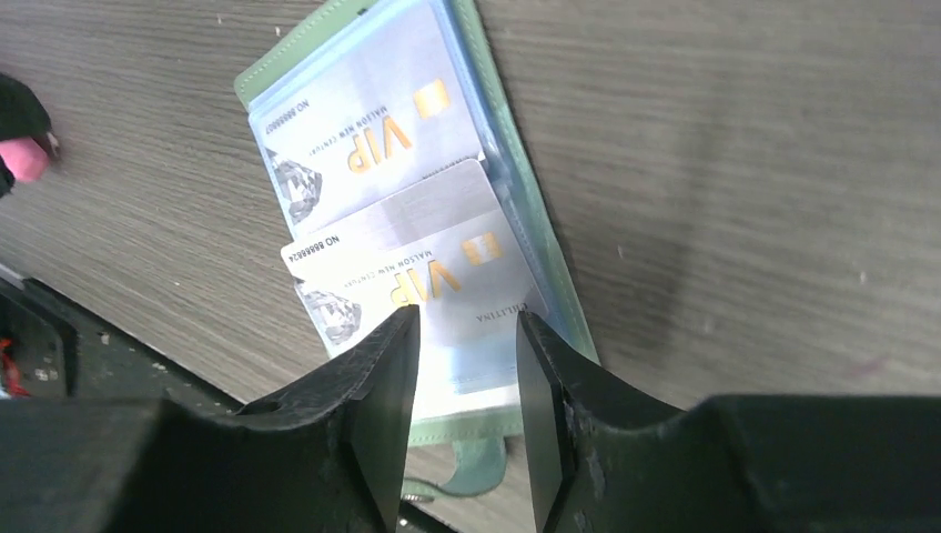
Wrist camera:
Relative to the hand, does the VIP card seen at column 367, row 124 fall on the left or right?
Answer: Left.
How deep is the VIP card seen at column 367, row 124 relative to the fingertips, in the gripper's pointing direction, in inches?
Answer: About 2.2 inches.
